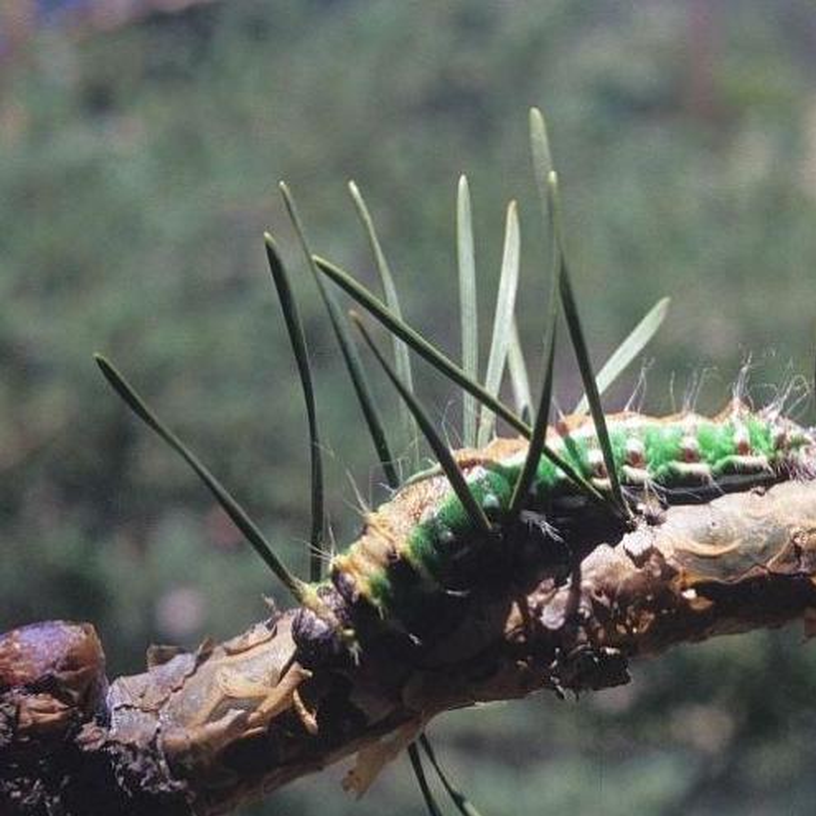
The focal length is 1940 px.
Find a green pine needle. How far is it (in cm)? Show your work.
Location: (307, 399)
Edges: (267, 234), (320, 577)
Apparent size = √((320 − 267)² + (577 − 234)²) = 347 px
Physical size ≈ 3.7 cm
Depth = focal length × physical size ÷ apparent size = 1940 × 3.7 ÷ 347 = 20.7 cm
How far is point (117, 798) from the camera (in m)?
0.207
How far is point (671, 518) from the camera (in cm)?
21.6
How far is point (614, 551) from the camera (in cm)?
21.3
